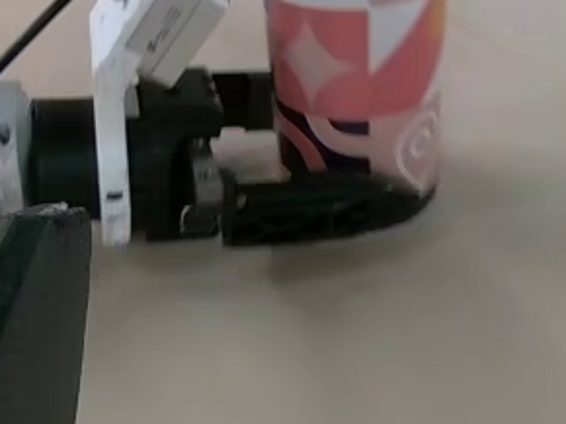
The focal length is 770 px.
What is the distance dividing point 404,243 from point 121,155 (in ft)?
0.355

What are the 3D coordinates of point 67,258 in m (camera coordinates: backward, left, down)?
(-0.088, 0.025, 0.005)

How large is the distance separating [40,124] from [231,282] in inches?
3.49

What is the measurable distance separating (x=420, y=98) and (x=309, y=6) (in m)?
0.053

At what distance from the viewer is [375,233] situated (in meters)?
0.291

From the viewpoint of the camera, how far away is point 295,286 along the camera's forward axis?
10.69 inches

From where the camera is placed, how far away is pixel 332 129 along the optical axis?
0.274m

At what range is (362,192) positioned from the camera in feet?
0.911

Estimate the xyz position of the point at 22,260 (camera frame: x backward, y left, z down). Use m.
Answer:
(-0.074, 0.025, 0.005)

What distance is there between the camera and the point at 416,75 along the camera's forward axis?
10.33 inches

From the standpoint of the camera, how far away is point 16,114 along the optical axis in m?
0.263

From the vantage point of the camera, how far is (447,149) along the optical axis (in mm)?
333

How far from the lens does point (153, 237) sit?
0.932 feet

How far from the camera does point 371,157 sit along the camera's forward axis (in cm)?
27.8

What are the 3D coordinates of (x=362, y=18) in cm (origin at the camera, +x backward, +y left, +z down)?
(-24.5, -2.6, -6.3)

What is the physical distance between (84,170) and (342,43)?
10.1cm
